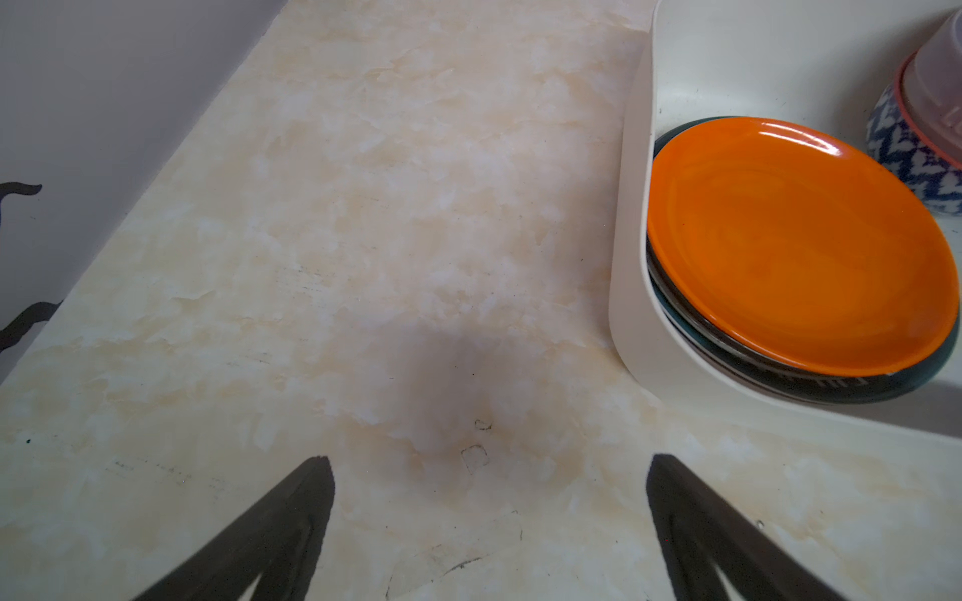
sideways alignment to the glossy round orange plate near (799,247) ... Right: 18 cm
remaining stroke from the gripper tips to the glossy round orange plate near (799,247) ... 12 cm
